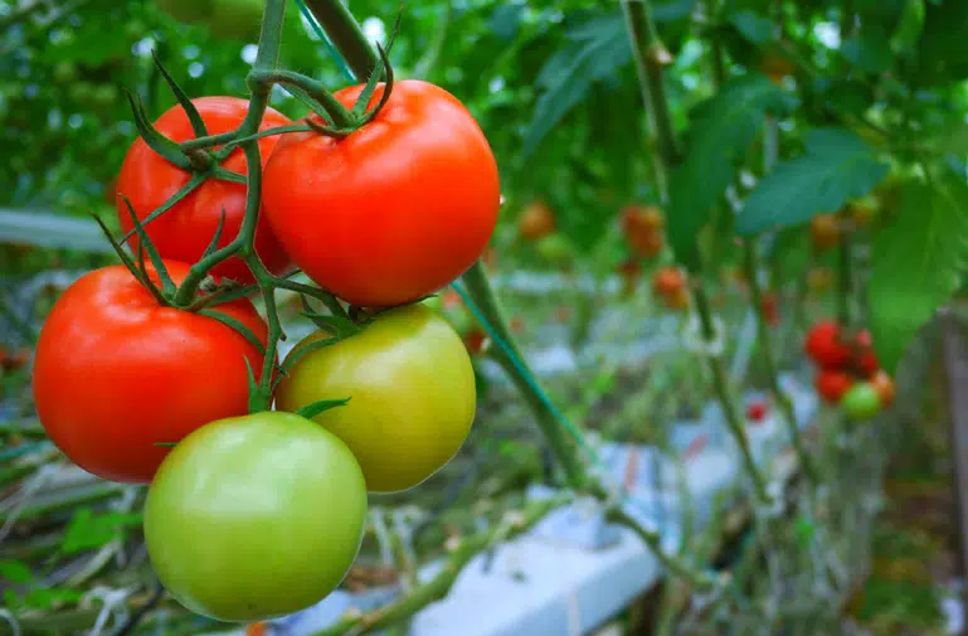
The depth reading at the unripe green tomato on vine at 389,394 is 328 mm.
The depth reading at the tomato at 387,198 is 310 mm.
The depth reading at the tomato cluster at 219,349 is 314 mm.
